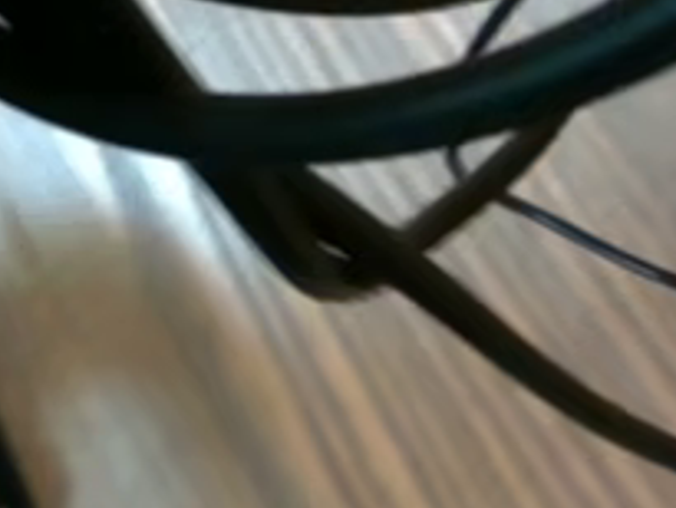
(1) I'd like to know the distance between the surface at (328, 338) and the surface at (24, 268). (in millimetres)
Solution: 128 millimetres
(2) What distance is the surface at (535, 460) from the camera at (millimetres)?
Solution: 304 millimetres
(3) Camera distance of the surface at (453, 21) (millimetres)?
Solution: 317 millimetres
(4) Looking at this photo, what's the depth of the surface at (328, 338) (millimetres)?
Solution: 332 millimetres
(5) Does the gap between the lens and the surface at (133, 357) exceed 100 millimetres? Write 1 for yes and 0 for no.
Solution: 1
(6) What depth does the camera see the surface at (41, 456) at (millimetres)?
Solution: 383 millimetres
(7) need distance the surface at (582, 344) to the surface at (133, 357)
(in millimetres)
Solution: 147 millimetres
